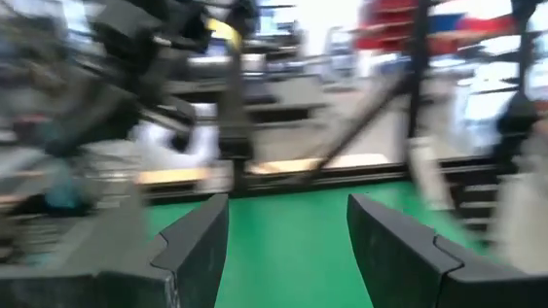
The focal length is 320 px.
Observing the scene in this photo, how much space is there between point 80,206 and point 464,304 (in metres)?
0.434

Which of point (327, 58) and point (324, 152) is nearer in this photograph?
point (324, 152)

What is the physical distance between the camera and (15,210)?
0.340 m

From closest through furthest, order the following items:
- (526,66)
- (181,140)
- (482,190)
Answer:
(181,140) → (526,66) → (482,190)

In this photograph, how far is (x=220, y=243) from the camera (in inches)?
3.46

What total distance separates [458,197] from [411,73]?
0.308 m

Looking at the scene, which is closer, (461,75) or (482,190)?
(482,190)

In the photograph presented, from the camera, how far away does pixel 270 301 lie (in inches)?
15.95

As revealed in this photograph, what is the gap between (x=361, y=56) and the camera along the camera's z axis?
4.171m

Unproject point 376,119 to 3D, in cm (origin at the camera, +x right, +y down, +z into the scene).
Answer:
(20.6, -7.1, 64.2)

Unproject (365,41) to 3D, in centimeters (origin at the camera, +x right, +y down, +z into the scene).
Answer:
(118.8, -146.8, 412.4)

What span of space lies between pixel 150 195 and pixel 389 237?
643 mm

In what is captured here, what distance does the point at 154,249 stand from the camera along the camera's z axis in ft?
0.215

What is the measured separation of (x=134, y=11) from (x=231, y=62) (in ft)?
1.107

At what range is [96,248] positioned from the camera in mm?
376

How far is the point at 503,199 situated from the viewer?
71.6cm

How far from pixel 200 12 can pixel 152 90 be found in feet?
0.475

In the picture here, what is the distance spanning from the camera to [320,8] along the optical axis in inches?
157.56

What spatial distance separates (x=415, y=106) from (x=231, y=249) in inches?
17.55

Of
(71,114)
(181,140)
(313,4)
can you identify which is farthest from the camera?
(313,4)

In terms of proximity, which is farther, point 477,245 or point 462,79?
point 462,79

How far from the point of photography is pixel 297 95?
1259 mm

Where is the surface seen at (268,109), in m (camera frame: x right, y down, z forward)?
(-0.021, -0.159, 1.128)
